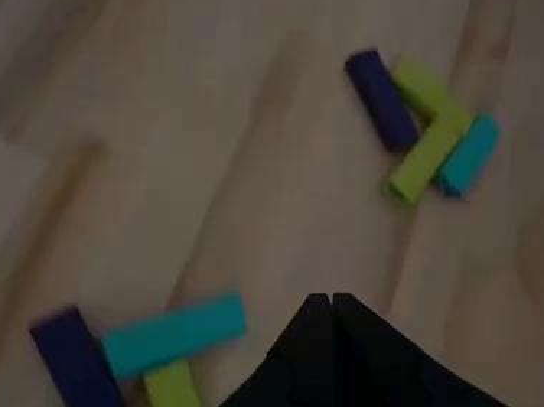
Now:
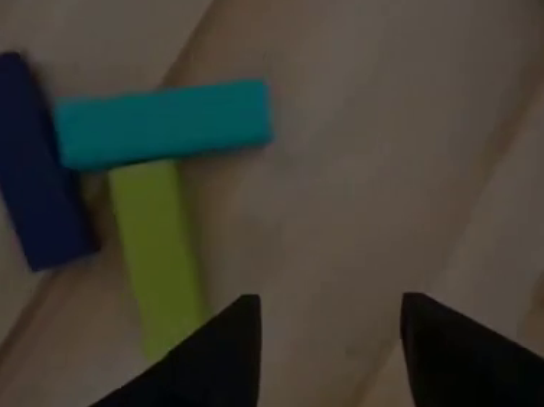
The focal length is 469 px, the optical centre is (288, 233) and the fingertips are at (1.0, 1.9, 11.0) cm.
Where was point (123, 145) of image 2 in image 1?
[152, 355]
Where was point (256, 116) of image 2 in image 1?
[236, 316]
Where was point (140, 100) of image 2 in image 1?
[161, 323]
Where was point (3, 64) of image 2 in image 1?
[68, 318]
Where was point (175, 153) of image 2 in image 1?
[186, 352]
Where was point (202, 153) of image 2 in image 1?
[203, 348]
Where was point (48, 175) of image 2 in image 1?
[101, 384]
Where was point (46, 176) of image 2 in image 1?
[100, 386]
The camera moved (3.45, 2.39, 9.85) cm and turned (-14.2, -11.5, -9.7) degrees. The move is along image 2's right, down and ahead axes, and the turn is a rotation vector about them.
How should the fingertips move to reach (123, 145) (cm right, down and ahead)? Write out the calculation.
Match in image 1: (152, 355)
Lens distortion: small
Corrected for the turn = (152, 355) rotated by (14.2, 11.5, 9.7) degrees = (244, 219)
Disparity in x = 244 − 123 = 121 px
Pixels from centre = 244 − 288 = -44 px
Depth = (focal length × move right − pixels from centre × move ahead) ÷ disparity = (469 × 3.45 − (-44) × 9.85) ÷ 121 = (1618.05 − (-433.4)) ÷ 121 = 2051.45 ÷ 121 = 17.0 cm
Right of the camera = (x − centre x) × depth ÷ focal length = (123 − 288) × 17.0 ÷ 469 = -6.0 cm
Down from the camera = (y − centre y) × depth ÷ focal length = (145 − 233) × 17.0 ÷ 469 = -3.2 cm
Offset = (right, down, depth) − fingertips = (-6.0, -3.2, 17.0) − (1.0, 1.9, 11.0) = (-7.0, -5.1, 6.0) cm
Would the fingertips close on that exact spot? no
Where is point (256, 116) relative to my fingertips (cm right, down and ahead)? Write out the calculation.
Match in image 1: (236, 316)
Lens distortion: small
Corrected for the turn = (236, 316) rotated by (14.2, 11.5, 9.7) degrees = (327, 197)
Disparity in y = 197 − 116 = 81 px
Pixels from centre = 197 − 233 = -36 px
Depth = (focal length × move down − pixels from centre × move ahead) ÷ disparity = (469 × 2.39 − (-36) × 9.85) ÷ 81 = (1120.91 − (-354.6)) ÷ 81 = 1475.51 ÷ 81 = 18.2 cm
Right of the camera = (x − centre x) × depth ÷ focal length = (256 − 288) × 18.2 ÷ 469 = -1.2 cm
Down from the camera = (y − centre y) × depth ÷ focal length = (116 − 233) × 18.2 ÷ 469 = -4.5 cm
Offset = (right, down, depth) − fingertips = (-1.2, -4.5, 18.2) − (1.0, 1.9, 11.0) = (-2.2, -6.4, 7.2) cm
Would the fingertips close on that exact spot? no
